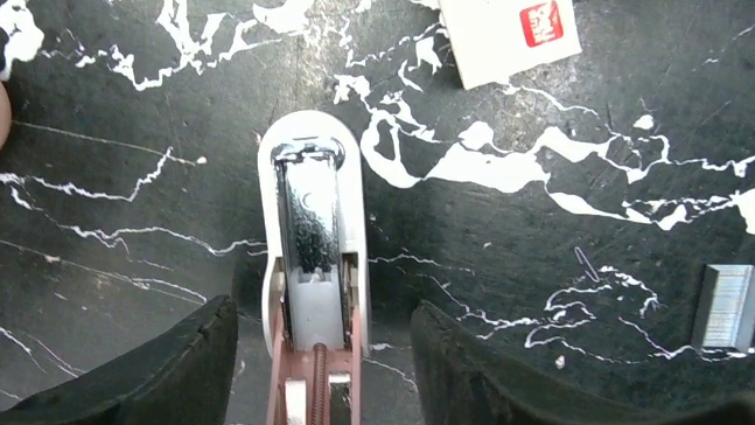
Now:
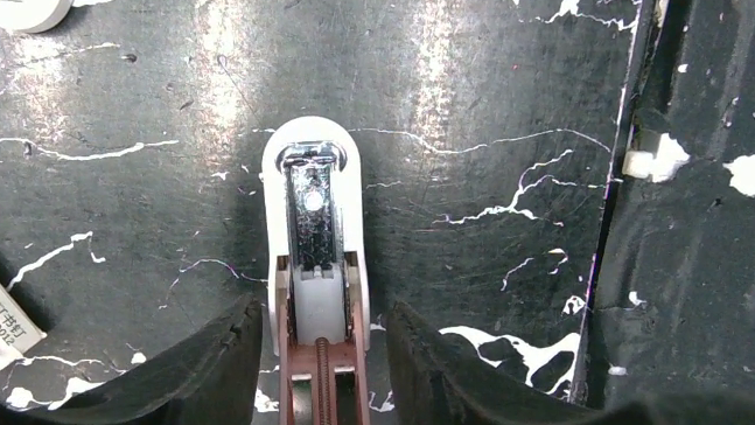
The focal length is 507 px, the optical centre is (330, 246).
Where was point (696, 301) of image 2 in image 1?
out of view
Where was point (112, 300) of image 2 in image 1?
[655, 36]
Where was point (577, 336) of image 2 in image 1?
out of view
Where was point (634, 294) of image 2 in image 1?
out of view
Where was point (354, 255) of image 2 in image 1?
moved
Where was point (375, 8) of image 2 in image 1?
out of view
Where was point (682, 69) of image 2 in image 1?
out of view
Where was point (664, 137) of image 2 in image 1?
out of view
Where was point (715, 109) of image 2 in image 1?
out of view
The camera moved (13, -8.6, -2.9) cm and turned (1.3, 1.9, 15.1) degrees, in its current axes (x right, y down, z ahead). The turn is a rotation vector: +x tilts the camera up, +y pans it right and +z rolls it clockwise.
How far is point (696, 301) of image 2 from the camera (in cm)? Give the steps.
Match in image 1: out of view, so can't triangulate
Estimated depth ~ 16.7 cm
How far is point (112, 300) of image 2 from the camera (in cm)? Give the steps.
Match in image 1: (655, 36)
Lens distortion: small
Without the rotation = (655, 36) rotated by (-1.3, -1.9, -15.1) degrees = (567, -20)
Parallax in x = 567 - 112 = 455 px
Pixels from centre = 567 - 330 = 237 px
Depth = (focal length * move right - pixels from centre * move ahead) / parallax = (507 * 13 - 237 * (-2.9)) / 455 = (6591 - (-687.3)) / 455 = 7278.3 / 455 = 16.0 cm
